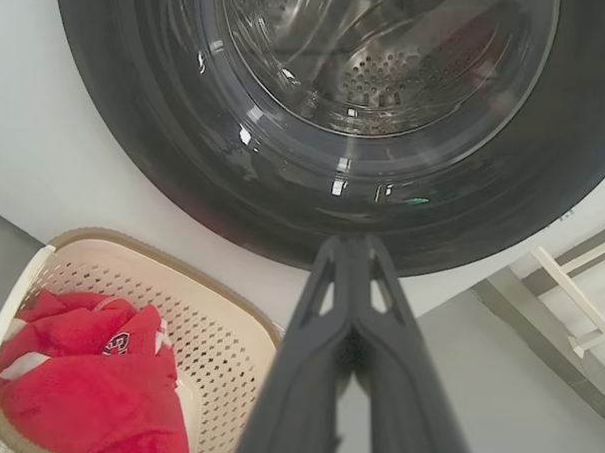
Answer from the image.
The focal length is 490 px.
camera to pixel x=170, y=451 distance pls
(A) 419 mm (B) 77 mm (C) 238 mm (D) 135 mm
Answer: A
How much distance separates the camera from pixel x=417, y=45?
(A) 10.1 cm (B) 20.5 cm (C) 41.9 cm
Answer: C
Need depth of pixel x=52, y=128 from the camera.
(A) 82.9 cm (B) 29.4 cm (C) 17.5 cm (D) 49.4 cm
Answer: D
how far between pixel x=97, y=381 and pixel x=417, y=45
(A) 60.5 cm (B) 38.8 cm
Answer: B
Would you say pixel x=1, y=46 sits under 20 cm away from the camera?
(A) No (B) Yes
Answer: A
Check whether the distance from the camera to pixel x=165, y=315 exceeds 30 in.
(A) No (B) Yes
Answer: A
